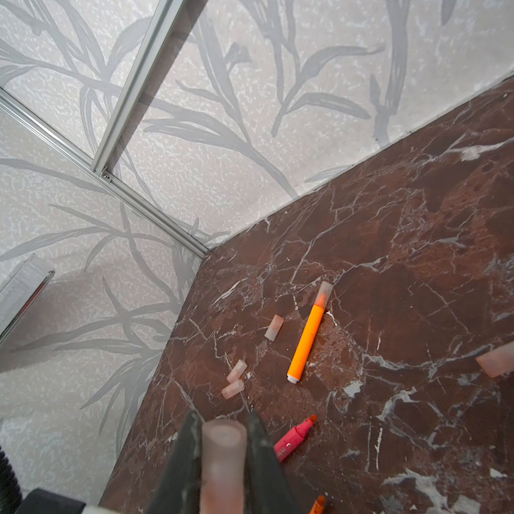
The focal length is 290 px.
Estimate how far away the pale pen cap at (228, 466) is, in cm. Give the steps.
Physical size: about 1.0 cm
Opposite edges: (202, 465), (244, 467)
Size in the image = sqrt((244 - 202)^2 + (467 - 465)^2) = 42 px
Depth = focal length * physical size / size in the image = 290 * 1.0 / 42 = 6.9 cm
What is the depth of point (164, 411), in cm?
58.8
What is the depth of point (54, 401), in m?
0.659
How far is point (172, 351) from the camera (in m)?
0.714
